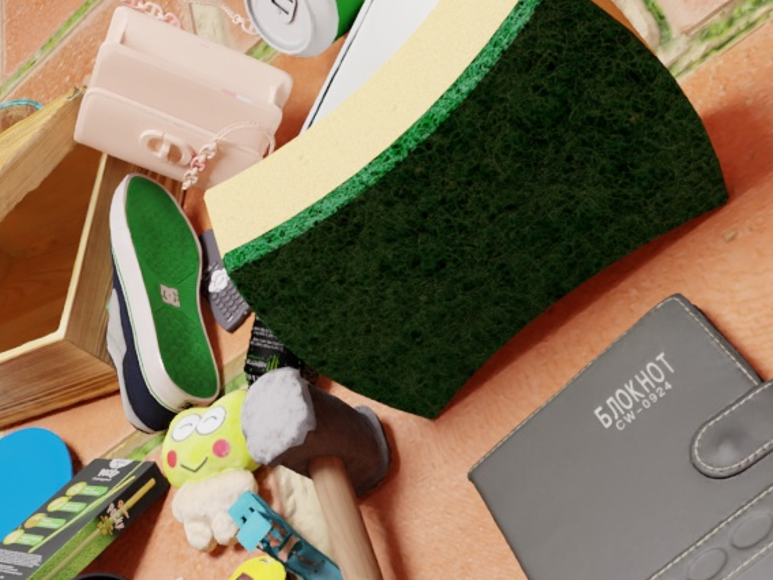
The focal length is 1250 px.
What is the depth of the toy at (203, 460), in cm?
90.1
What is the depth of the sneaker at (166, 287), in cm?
101.6
